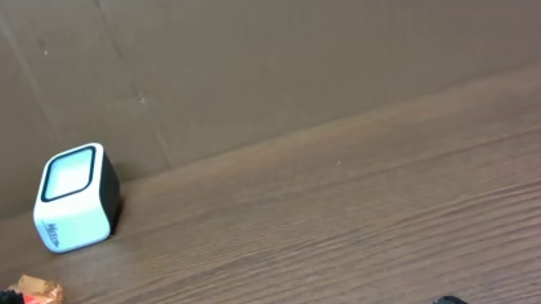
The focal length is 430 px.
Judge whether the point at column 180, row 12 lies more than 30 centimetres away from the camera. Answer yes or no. yes
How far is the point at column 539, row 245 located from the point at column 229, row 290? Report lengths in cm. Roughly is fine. 24 centimetres
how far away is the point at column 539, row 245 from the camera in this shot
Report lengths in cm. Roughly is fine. 34 centimetres
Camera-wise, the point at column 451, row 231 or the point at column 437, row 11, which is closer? the point at column 451, row 231
